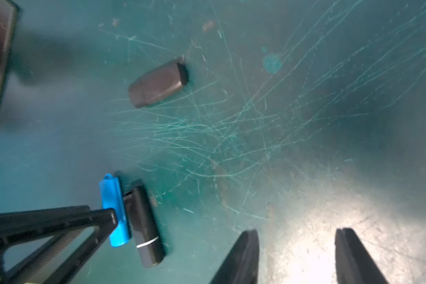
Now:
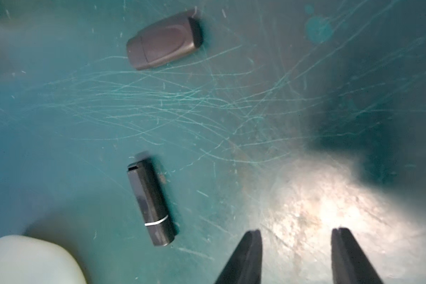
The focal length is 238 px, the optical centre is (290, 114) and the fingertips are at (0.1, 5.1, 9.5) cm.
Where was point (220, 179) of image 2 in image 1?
[203, 194]
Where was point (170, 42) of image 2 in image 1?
[163, 82]
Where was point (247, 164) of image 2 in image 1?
[225, 178]
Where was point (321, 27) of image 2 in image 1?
[273, 62]
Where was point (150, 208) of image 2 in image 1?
[142, 229]
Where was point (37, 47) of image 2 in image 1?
[54, 98]
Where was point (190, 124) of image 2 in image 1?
[179, 149]
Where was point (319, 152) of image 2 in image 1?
[280, 159]
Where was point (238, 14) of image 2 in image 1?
[214, 57]
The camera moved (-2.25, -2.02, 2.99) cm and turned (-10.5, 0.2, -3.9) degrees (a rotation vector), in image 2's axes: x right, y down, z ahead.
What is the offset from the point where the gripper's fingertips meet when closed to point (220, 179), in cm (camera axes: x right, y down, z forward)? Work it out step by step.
In image 1: (203, 194)
Lens distortion: small
With the camera's turn undone = (203, 194) rotated by (10.5, -0.2, 3.9) degrees = (202, 142)
Disparity in y = 142 - 179 = -37 px
Pixels from centre = 142 - 114 = 28 px
Depth = (focal length * move down - pixels from centre * move ahead) / disparity = (238 * (-2.02) - 28 * 2.99) / (-37) = (-480.76 - 83.72) / (-37) = -564.48 / (-37) = 15.3 cm
Right of the camera ~ -4.5 cm
Down from the camera ~ 3.9 cm
Offset = (right, down, depth) - fingertips = (-4.5, 3.9, 15.3) - (0.1, 5.1, 9.5) = (-4.6, -1.2, 5.8) cm
Would the fingertips close on that exact spot? no
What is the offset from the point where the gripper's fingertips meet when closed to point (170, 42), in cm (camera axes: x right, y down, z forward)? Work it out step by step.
In image 1: (163, 82)
Lens distortion: small, but non-square pixels can throw off triangulation
Estimated depth ~ 13.7 cm
Right of the camera ~ -6.9 cm
Down from the camera ~ -3.9 cm
Offset = (right, down, depth) - fingertips = (-6.9, -3.9, 13.7) - (0.1, 5.1, 9.5) = (-7.0, -9.0, 4.2) cm
Would the fingertips close on that exact spot? no
